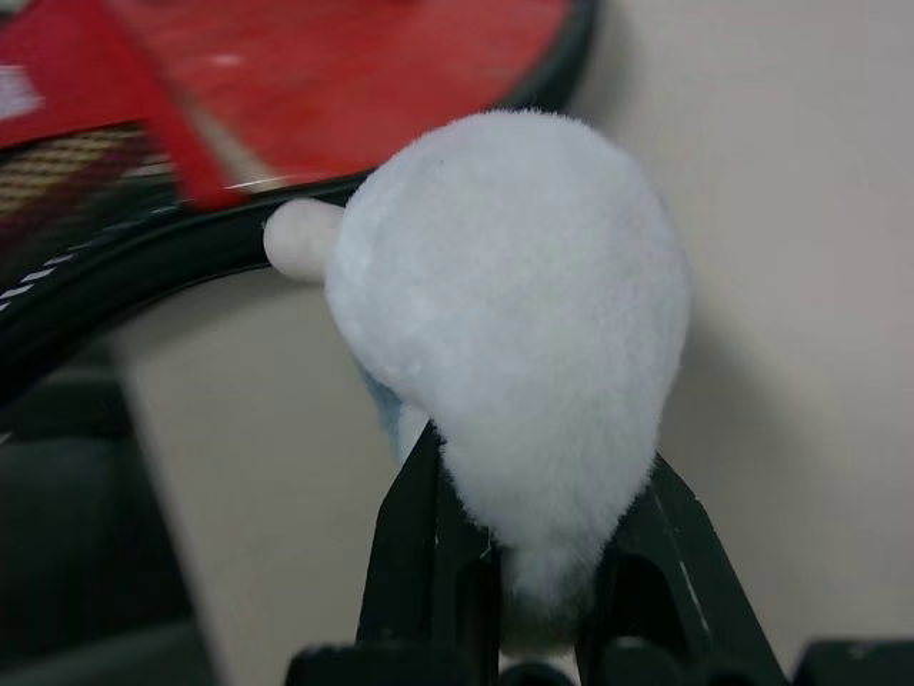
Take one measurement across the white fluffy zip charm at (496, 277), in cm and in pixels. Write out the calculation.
Real size ≈ 5.5 cm
Endpoints: (411, 143), (635, 497)
Size in pixels = √((635 − 411)² + (497 − 143)²) = 419 px
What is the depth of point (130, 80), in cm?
17.0
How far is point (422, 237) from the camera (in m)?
0.070
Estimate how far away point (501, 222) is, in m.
0.067
